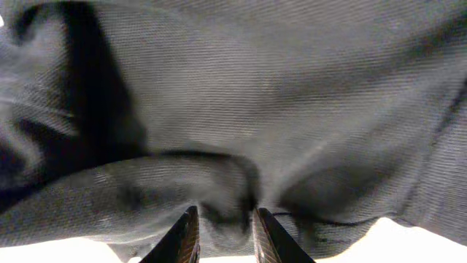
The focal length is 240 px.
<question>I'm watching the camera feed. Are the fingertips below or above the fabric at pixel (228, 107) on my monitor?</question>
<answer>The fingertips appear below the fabric at pixel (228, 107) in the image.</answer>
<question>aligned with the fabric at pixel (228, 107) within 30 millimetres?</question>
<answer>No.</answer>
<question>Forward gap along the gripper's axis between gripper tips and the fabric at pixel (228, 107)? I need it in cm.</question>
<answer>Roughly 1.0 centimetres ahead of the tips.</answer>
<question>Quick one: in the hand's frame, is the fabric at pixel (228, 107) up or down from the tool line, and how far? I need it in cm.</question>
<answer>It's 4.3 centimetres up in the gripper's frame.</answer>
